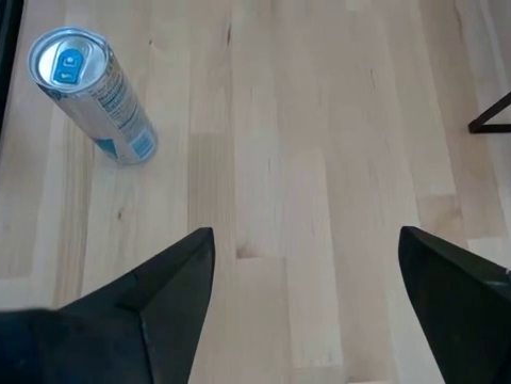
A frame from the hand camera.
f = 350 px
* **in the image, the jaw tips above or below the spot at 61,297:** Above
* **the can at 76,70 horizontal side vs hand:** Left
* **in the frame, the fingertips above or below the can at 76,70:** Below
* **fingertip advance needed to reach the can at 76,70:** 144 mm
